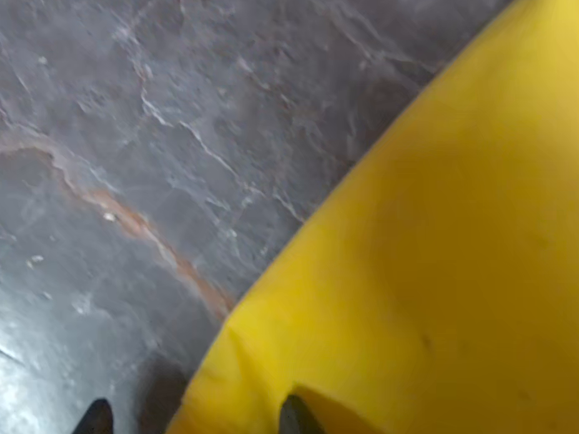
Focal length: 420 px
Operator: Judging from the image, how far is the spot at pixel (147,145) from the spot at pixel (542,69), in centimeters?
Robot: about 11 cm
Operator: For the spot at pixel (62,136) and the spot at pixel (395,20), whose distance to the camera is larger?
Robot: the spot at pixel (395,20)
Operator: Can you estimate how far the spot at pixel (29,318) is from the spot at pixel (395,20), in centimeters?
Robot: about 14 cm
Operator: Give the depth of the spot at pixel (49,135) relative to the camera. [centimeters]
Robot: about 11 cm
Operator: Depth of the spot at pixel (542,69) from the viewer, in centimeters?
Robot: about 13 cm
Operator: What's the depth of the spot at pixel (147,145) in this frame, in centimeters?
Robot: about 12 cm
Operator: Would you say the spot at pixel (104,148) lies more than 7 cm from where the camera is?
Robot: yep
